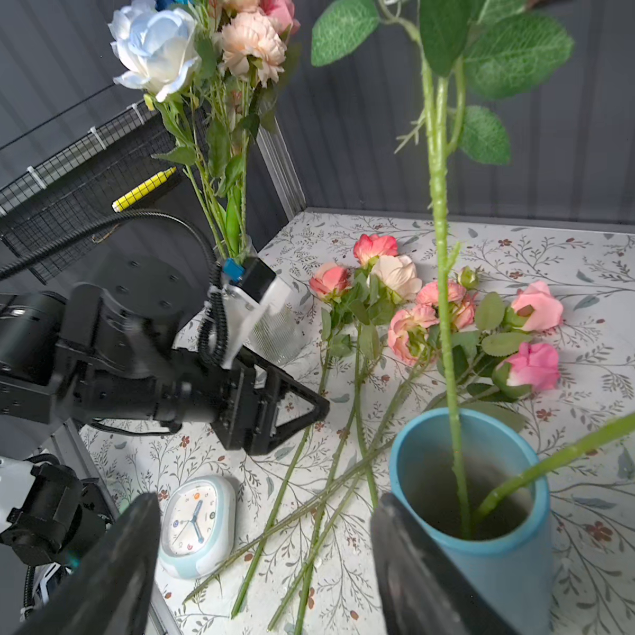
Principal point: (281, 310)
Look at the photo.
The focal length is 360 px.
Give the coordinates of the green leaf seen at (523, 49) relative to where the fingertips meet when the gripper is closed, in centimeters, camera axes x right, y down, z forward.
[10.9, -15.3, 5.5]
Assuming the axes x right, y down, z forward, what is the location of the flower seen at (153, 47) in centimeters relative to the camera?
[-9.4, -20.4, 29.6]
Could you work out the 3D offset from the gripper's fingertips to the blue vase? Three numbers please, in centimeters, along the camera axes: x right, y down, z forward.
[10.8, 5.7, 6.5]
